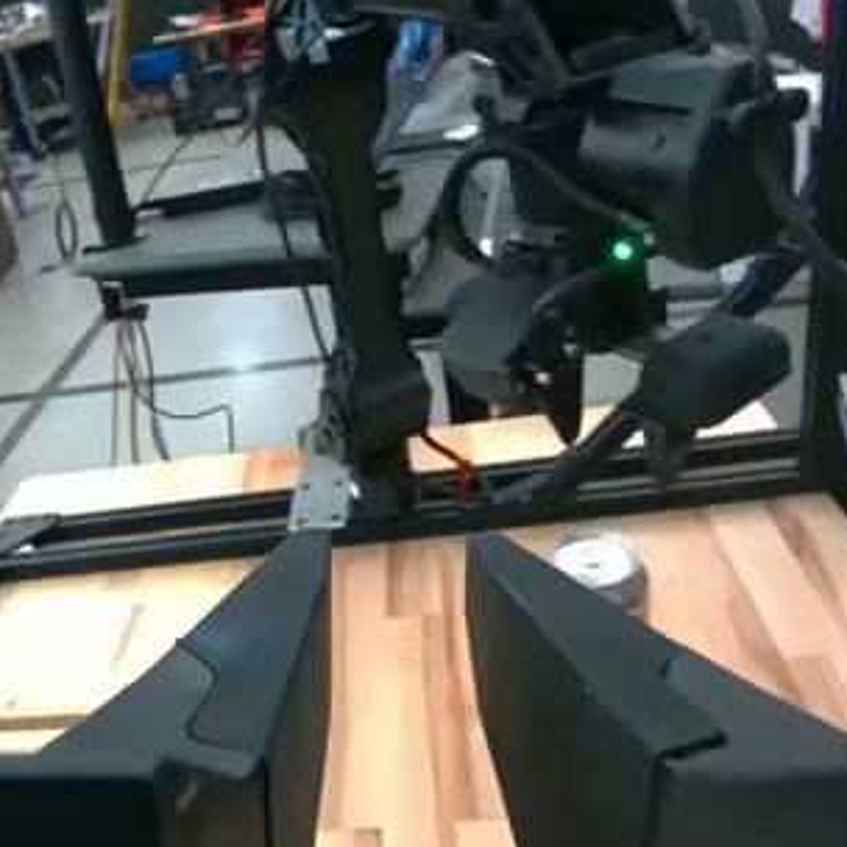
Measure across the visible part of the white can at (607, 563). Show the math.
Actual span ≈ 5.0 cm
Endpoints: (570, 541), (647, 586)
Span in pixels = √((647 − 570)² + (586 − 541)²) = 89 px
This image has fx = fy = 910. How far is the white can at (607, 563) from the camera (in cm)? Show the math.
Distance = focal length × actual span ÷ span in pixels = 910 × 5.0 ÷ 89 = 51.1 cm
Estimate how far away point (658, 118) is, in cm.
34.6
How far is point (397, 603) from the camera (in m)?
0.71
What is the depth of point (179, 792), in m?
0.04
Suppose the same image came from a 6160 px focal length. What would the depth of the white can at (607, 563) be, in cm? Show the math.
Distance = focal length × actual span ÷ span in pixels = 6160 × 5.0 ÷ 89 = 346.1 cm
